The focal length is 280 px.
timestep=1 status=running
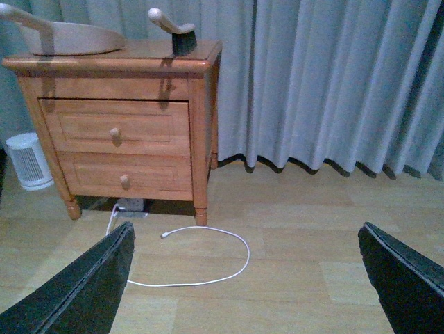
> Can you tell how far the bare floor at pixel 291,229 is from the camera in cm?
88.4
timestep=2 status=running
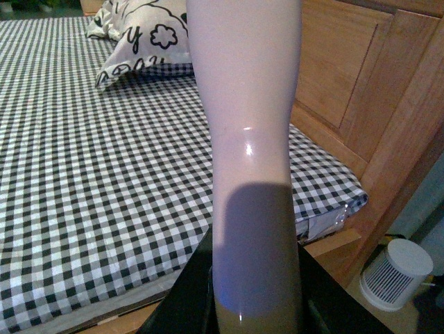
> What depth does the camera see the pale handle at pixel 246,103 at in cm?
7.8
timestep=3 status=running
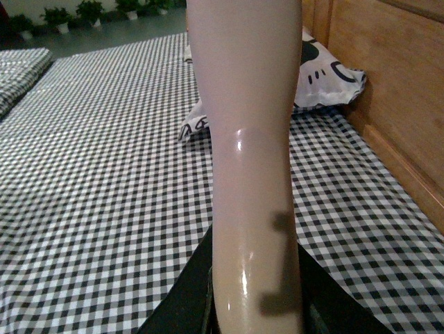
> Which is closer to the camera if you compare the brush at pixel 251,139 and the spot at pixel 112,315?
brush at pixel 251,139
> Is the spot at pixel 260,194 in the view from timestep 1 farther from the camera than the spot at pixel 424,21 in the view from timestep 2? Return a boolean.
True
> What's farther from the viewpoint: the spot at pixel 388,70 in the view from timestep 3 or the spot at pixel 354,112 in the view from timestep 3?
spot at pixel 354,112 in the view from timestep 3
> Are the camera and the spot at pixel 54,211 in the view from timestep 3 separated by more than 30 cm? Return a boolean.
True
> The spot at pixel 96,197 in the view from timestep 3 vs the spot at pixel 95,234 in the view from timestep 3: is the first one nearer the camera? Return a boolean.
False
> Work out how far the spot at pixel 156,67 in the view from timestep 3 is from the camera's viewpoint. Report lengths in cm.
108.7
